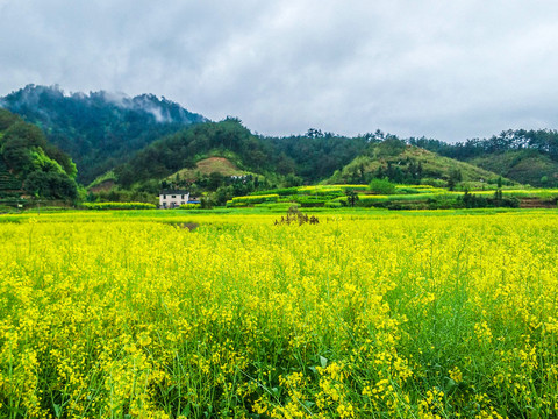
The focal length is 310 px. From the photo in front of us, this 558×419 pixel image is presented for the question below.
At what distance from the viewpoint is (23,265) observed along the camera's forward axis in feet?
16.2

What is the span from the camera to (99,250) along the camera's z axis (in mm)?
6572

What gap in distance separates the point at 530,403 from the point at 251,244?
5038 millimetres

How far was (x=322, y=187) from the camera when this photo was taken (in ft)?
247

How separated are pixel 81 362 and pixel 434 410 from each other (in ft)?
10.0

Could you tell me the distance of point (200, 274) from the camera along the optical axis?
173 inches

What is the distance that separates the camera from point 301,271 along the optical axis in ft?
20.0

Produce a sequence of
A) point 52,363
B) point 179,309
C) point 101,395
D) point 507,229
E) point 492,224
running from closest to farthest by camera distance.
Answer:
point 101,395
point 52,363
point 179,309
point 507,229
point 492,224

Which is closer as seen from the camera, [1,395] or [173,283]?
[1,395]

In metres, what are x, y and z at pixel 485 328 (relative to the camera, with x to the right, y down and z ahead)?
(2.04, 1.19, 3.30)

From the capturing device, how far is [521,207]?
143ft

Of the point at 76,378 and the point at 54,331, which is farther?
the point at 54,331

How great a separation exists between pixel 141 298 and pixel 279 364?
1831 mm

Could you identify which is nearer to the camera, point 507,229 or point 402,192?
point 507,229

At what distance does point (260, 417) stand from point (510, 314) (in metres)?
3.27

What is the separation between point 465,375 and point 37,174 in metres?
87.6

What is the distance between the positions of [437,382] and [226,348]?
6.29 ft

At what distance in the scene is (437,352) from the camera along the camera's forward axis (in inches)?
125

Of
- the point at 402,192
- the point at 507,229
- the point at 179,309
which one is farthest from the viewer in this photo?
the point at 402,192

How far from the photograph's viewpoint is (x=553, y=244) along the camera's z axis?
9.40 metres

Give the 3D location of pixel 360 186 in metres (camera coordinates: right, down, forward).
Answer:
(18.81, -5.28, 74.93)

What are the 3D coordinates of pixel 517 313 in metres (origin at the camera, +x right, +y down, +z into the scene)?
(2.79, 1.23, 3.95)

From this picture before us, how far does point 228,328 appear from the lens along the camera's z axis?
3.35 meters
